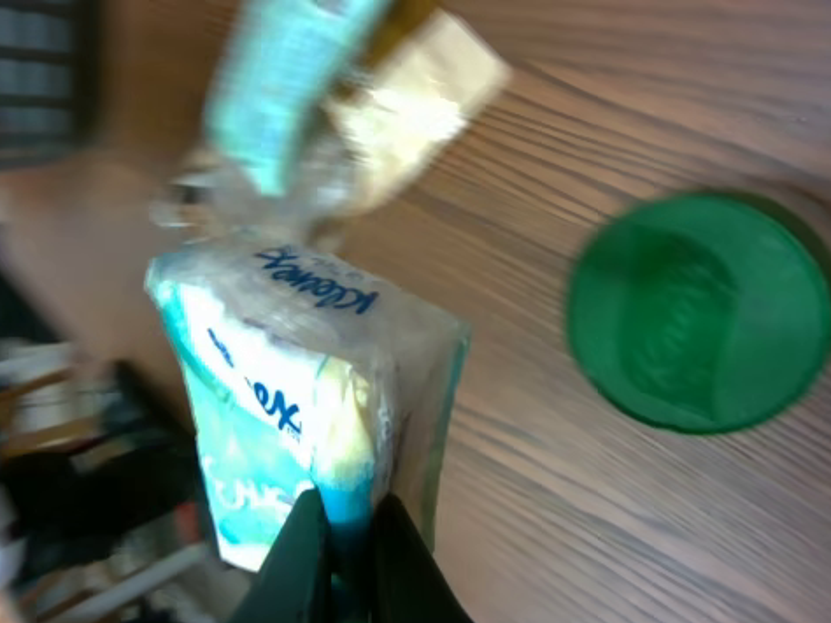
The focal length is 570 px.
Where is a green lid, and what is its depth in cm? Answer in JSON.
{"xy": [707, 313], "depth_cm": 14.3}
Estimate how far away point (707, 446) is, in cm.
22.8
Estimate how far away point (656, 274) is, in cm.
15.0
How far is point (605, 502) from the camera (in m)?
0.262
